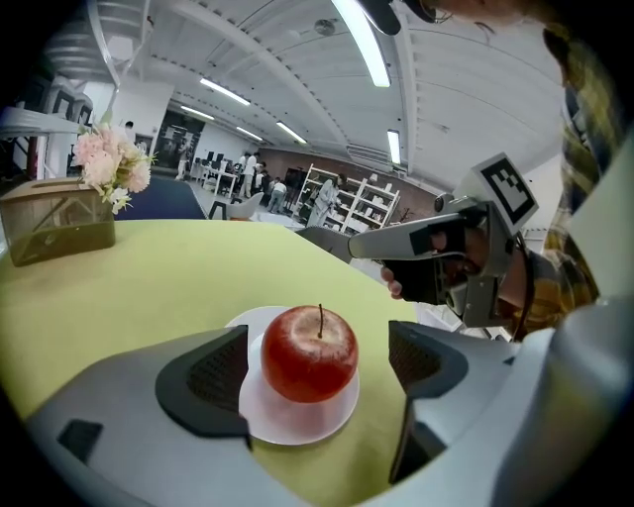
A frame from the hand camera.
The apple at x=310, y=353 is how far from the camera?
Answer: The camera is 8.2 centimetres from the apple at x=310, y=353.
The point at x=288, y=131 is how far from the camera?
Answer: The camera is 350.4 centimetres from the point at x=288, y=131.
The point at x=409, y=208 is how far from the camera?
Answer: The camera is 379.5 centimetres from the point at x=409, y=208.
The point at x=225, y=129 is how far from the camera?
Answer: The camera is 418.2 centimetres from the point at x=225, y=129.
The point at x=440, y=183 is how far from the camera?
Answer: The camera is 333.5 centimetres from the point at x=440, y=183.
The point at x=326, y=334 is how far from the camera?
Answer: The camera is 10.0 centimetres from the point at x=326, y=334.
